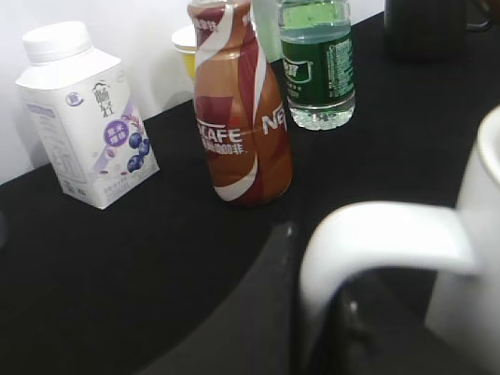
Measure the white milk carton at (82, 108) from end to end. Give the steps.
True size ~ 12.6 cm
Opposite edges: (46, 26), (122, 195)
Size in pixels = sqrt((122 - 46)**2 + (195 - 26)**2) = 185 px
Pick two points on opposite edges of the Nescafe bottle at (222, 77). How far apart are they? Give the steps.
True size ~ 4.8 cm
Opposite edges: (194, 83), (271, 69)
Size in pixels = sqrt((271 - 194)**2 + (83 - 69)**2) = 78 px
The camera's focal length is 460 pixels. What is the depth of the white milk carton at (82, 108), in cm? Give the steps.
Distance from the camera = focal length * true size / size in pixels = 460 * 12.6 / 185 = 31.3 cm
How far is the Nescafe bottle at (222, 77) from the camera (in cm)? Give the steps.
Distance from the camera = focal length * true size / size in pixels = 460 * 4.8 / 78 = 28.3 cm
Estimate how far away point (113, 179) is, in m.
0.33
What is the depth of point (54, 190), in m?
0.35
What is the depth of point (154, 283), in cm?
25.8
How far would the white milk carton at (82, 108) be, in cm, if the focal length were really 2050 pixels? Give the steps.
Distance from the camera = focal length * true size / size in pixels = 2050 * 12.6 / 185 = 139.6 cm
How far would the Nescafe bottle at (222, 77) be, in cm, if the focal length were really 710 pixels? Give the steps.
Distance from the camera = focal length * true size / size in pixels = 710 * 4.8 / 78 = 43.7 cm
